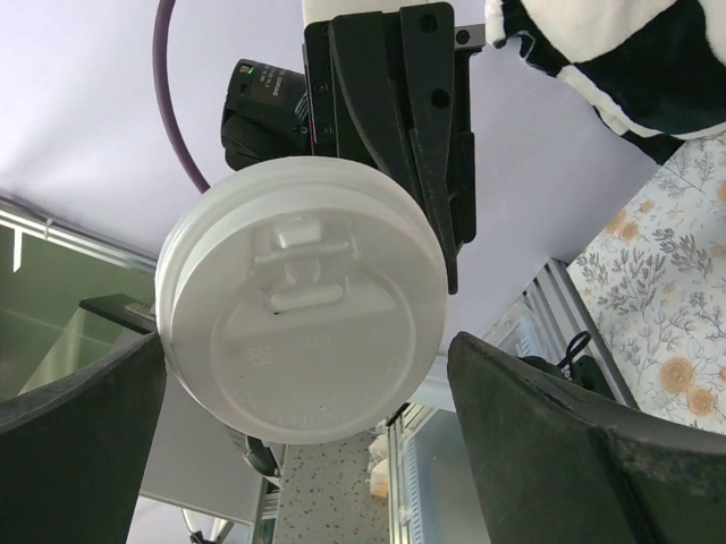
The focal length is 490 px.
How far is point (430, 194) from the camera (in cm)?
16.8
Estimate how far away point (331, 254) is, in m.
0.126
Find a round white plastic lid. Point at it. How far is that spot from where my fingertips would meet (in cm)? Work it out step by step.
Where the fingertips would meet: pixel (307, 338), depth ≈ 14.9 cm
Round white plastic lid: pixel (300, 278), depth ≈ 12.9 cm
Ahead = object depth - fingertip depth = 12.9 - 14.9 = -2.0 cm
Right of the fingertips ≈ -0.2 cm
Down from the fingertips ≈ -1.8 cm
Total distance = sqrt(ahead^2 + right^2 + down^2) = sqrt((-2.0)^2 + (-0.2)^2 + (-1.8)^2) = 2.7 cm
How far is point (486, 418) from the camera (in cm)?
11.7
